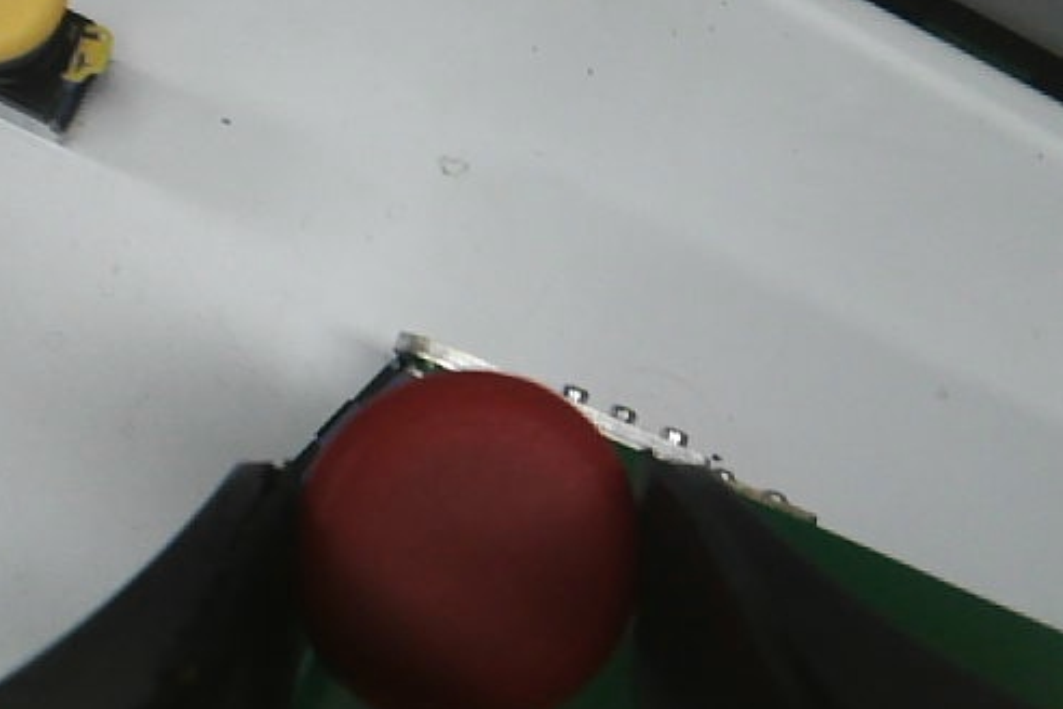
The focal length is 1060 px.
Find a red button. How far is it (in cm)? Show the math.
Location: (469, 545)
Edge pixels: (299, 552), (634, 552)
Size in the image = 634 - 299 = 335 px
Actual size: about 3.6 cm
Distance = focal length * actual size / size in the image = 1060 * 3.6 / 335 = 11.4 cm
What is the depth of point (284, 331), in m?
0.314
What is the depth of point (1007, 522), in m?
0.355
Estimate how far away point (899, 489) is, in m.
0.348
